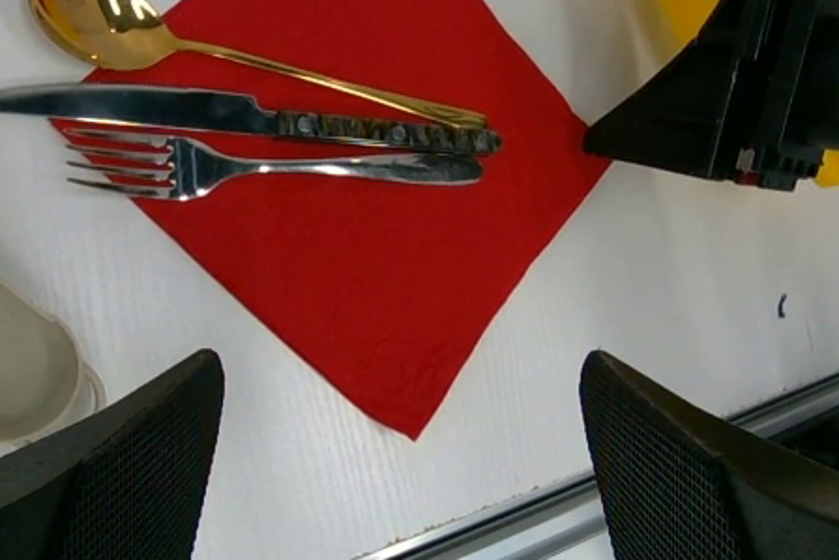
**Question:** Moving sideways at a steady speed, the gold spoon at (87, 8) would exit the picture quickest by heading which way, right or left?
A) right B) left
**Answer:** B

**Question:** Which direction in the camera image, right or left, would you advise sending the gripper so it ends up farther from the fork at (171, 167)?
A) left B) right
**Answer:** B

